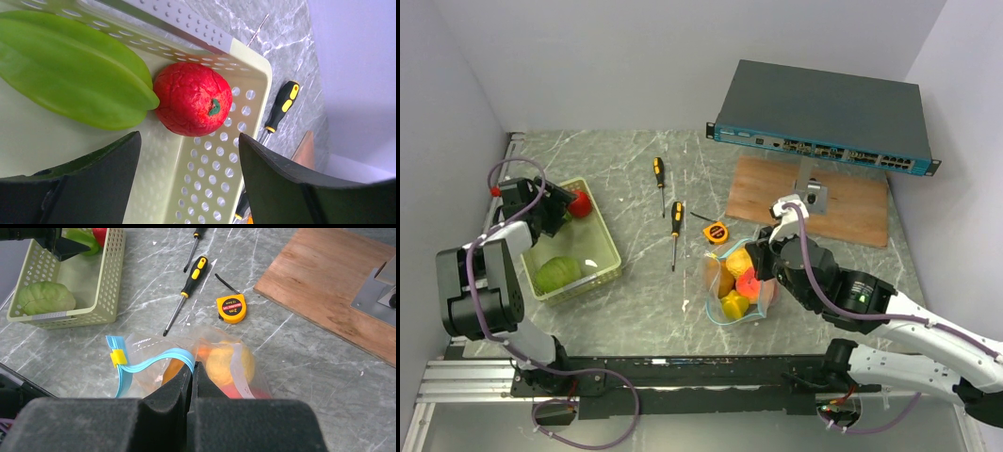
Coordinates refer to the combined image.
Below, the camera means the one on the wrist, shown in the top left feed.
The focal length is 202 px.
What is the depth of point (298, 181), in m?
0.064
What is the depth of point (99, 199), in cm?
8.6
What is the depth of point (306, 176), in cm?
7.3
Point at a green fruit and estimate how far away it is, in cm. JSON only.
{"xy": [70, 65], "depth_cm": 10.0}
